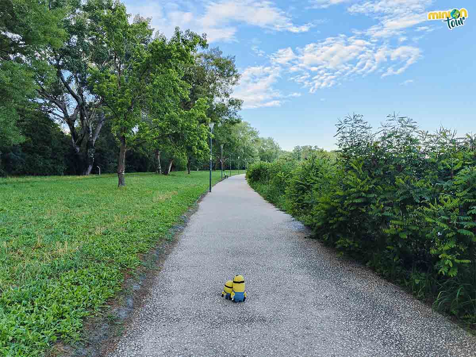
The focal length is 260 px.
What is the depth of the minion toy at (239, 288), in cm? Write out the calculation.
Endpoints: (238, 274), (238, 302)
Real size ≈ 30.0 cm
Size in the image = 302 - 274 = 28 px
Distance = focal length · real size / size in the image = 260 · 30.0 / 28 = 278.6 cm
